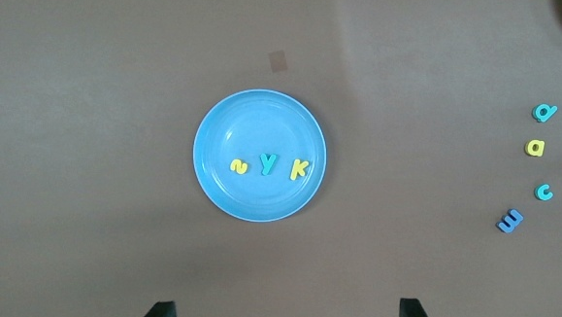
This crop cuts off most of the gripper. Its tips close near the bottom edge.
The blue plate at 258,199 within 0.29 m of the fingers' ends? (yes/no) no
